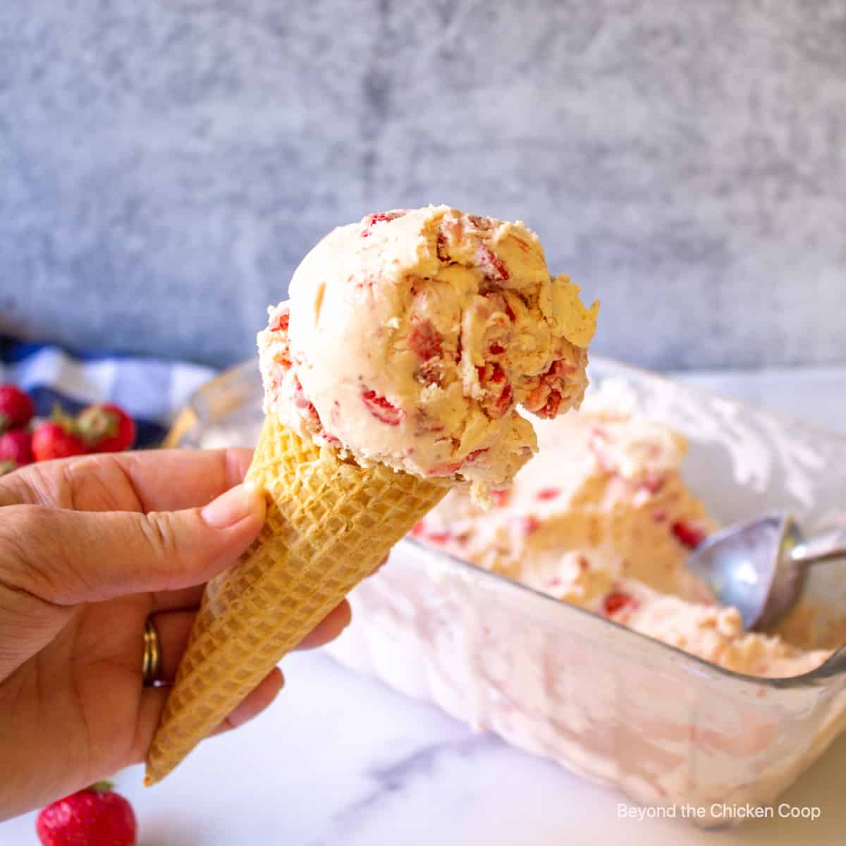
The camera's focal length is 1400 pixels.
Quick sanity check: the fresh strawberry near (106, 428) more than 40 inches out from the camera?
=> No
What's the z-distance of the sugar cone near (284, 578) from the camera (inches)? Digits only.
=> 15.0
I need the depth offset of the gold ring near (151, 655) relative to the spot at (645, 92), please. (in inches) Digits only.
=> -7.2
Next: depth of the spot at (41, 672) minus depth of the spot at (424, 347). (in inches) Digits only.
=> 3.4
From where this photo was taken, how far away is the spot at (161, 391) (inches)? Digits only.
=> 27.6
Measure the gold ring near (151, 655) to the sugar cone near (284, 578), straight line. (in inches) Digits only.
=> 3.2
